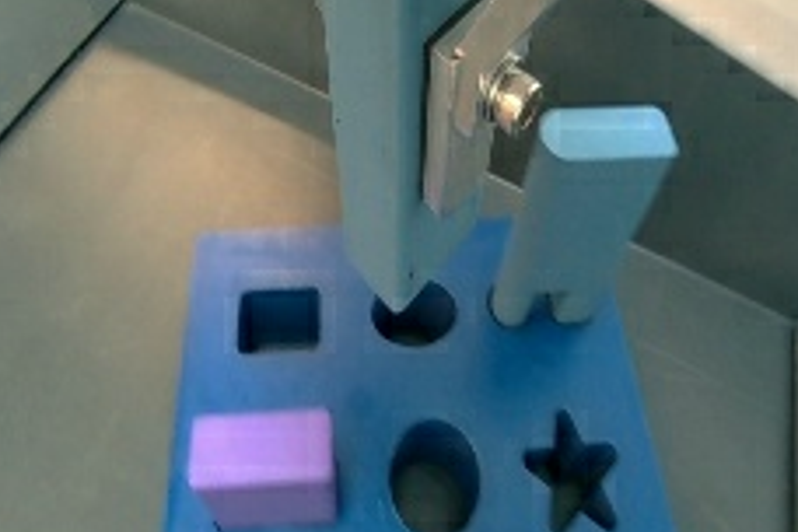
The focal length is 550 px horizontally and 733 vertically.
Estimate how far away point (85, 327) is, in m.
0.33
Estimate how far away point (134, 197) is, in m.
0.38
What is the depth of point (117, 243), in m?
0.36
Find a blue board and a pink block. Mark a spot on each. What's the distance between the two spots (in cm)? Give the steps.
Blue board: at (537, 425), depth ≈ 26.3 cm
Pink block: at (253, 470), depth ≈ 20.0 cm
Gap in the image plane ≈ 12.2 cm
Depth gap = 26.3 - 20.0 = 6.3 cm
Straight-line distance = √(gap in the image plane² + depth gap²) = √(12.2² + 6.3²) = 13.7 cm
